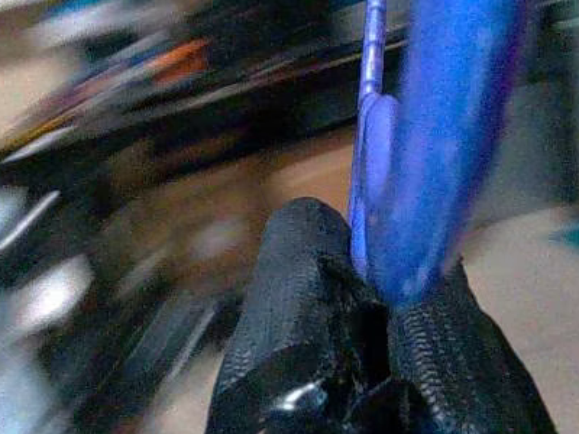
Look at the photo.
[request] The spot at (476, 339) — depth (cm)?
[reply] 6.6 cm
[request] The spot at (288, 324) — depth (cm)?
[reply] 6.7 cm
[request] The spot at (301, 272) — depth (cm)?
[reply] 7.3 cm
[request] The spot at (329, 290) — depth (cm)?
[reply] 7.0 cm
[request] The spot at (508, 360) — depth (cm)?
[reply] 6.8 cm
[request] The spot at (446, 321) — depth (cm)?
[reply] 6.6 cm
